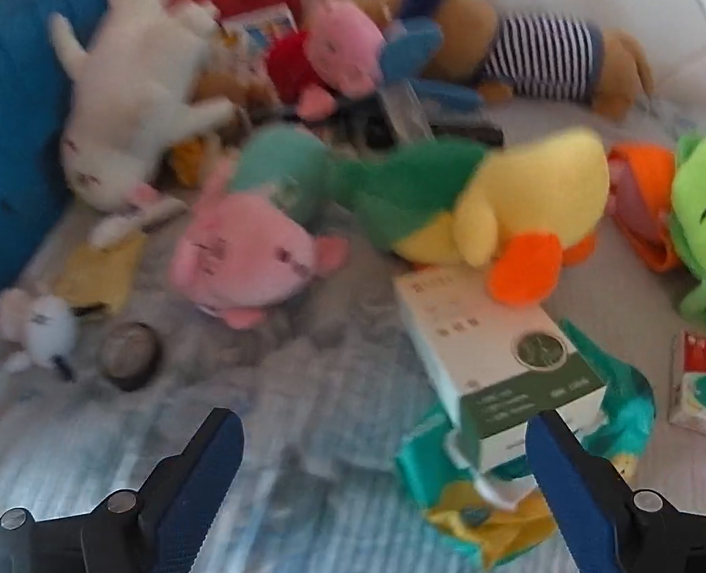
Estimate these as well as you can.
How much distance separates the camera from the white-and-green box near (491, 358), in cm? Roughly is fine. Close to 22 centimetres.
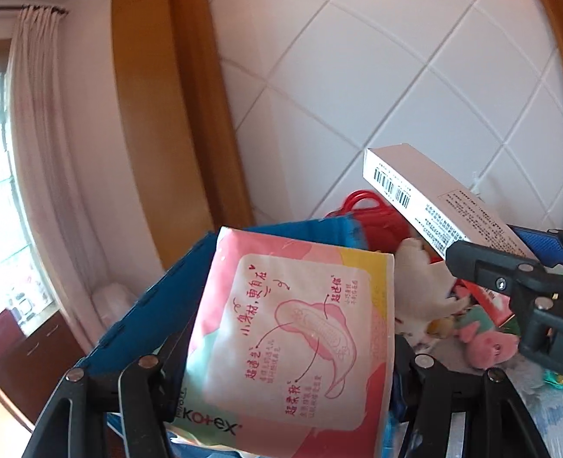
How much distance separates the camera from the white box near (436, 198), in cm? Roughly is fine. Close to 13 centimetres.
